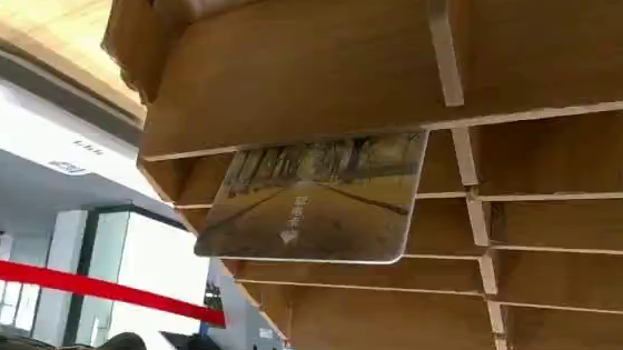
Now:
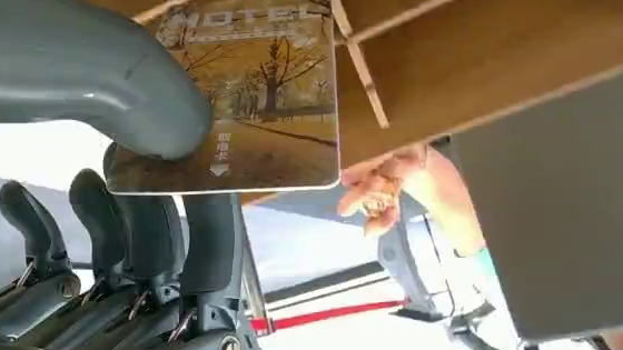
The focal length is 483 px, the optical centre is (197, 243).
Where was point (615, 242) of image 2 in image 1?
out of view
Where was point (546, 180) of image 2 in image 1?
out of view
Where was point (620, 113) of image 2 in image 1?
out of view
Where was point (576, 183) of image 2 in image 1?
out of view
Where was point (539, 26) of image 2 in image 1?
out of view
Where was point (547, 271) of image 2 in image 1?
out of view
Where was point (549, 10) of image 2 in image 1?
out of view
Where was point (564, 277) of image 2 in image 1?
out of view
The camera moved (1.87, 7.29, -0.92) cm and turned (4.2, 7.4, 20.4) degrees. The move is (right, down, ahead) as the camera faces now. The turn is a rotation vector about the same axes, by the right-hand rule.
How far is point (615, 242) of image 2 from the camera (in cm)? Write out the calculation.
Same point in image 1: out of view, so can't triangulate
Estimated depth ≈ 25.0 cm
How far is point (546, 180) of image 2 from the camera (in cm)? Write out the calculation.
Same point in image 1: out of view, so can't triangulate
Estimated depth ≈ 28.2 cm
